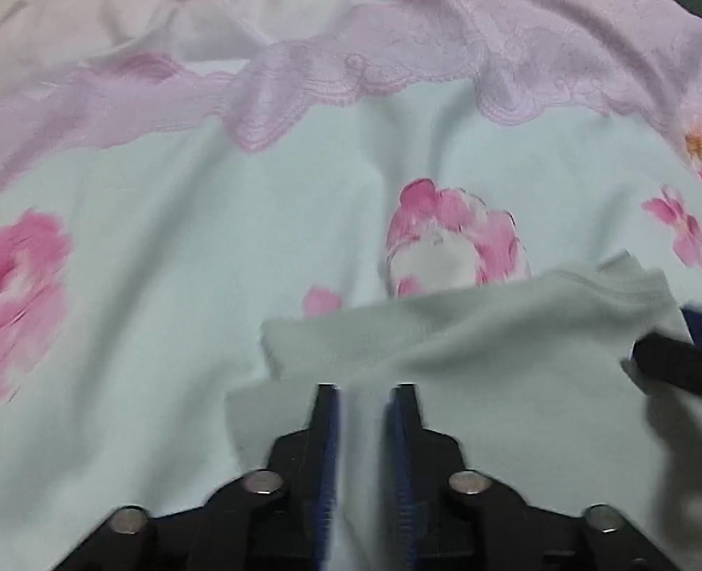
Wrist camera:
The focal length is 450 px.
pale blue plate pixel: No pale blue plate visible.
